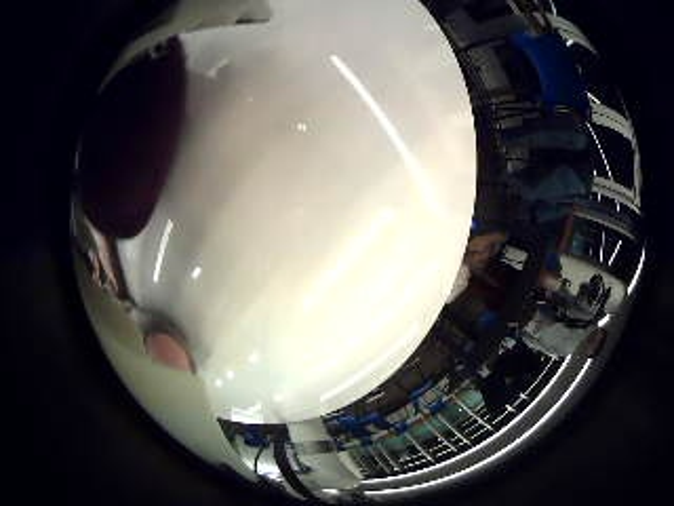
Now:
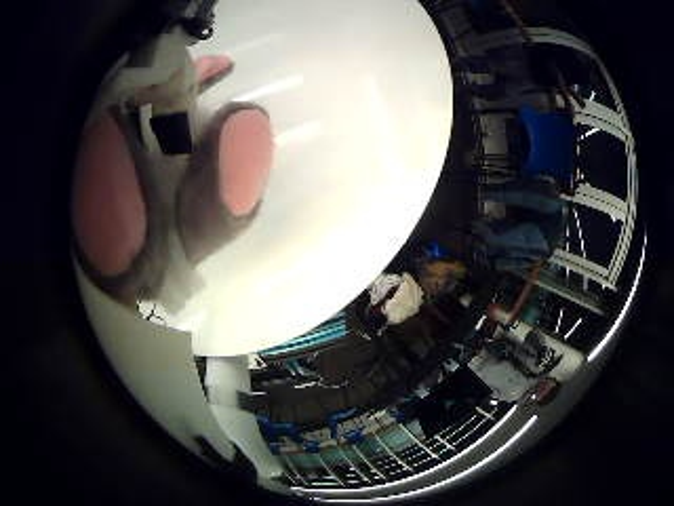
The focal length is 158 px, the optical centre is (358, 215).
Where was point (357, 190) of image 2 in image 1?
[348, 336]
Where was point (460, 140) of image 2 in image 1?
hidden
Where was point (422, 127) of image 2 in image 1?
[428, 171]
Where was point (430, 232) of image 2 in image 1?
hidden
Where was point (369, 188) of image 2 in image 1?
[365, 325]
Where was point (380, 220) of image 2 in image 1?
[394, 333]
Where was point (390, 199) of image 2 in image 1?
[402, 311]
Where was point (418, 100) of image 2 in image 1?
[400, 112]
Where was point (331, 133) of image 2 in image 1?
[265, 311]
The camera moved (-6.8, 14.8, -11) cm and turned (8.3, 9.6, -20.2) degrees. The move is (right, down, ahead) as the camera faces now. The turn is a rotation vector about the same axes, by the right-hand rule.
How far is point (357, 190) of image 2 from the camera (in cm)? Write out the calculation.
In image 1: (348, 336)
Lens distortion: too large to triangulate
Depth by eye ≈ 21.0 cm
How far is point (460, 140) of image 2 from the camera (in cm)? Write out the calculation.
In image 1: hidden, so can't triangulate
Depth by eye ≈ 146.2 cm
